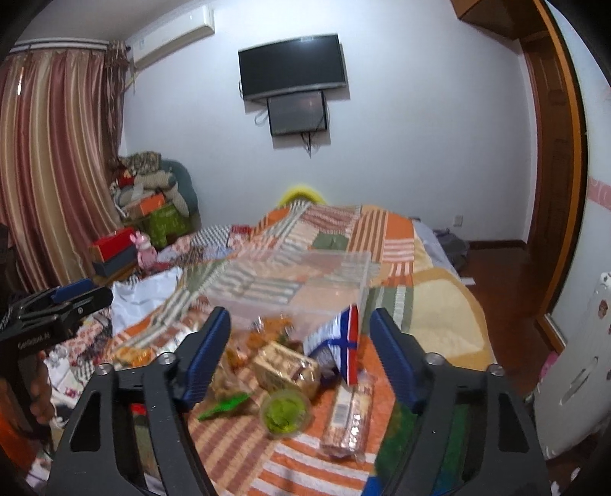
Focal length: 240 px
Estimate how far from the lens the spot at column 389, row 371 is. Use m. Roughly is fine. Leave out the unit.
0.08
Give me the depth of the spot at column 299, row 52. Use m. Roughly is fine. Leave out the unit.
1.18
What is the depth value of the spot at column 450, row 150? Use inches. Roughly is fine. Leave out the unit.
54
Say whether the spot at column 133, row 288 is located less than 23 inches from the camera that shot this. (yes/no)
No.
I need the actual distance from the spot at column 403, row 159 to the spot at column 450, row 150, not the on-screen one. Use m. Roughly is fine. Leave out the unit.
0.40
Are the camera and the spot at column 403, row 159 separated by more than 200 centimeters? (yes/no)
No.
